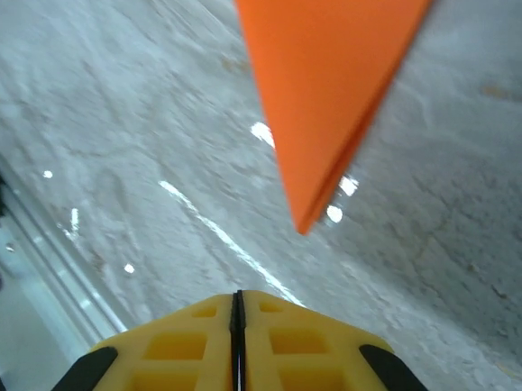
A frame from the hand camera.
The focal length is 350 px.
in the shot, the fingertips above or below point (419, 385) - Above
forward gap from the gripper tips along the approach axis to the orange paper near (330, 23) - 0.028 meters
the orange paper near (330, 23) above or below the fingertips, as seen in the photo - Above
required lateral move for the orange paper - Right
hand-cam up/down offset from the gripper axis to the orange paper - Up by 0.069 meters
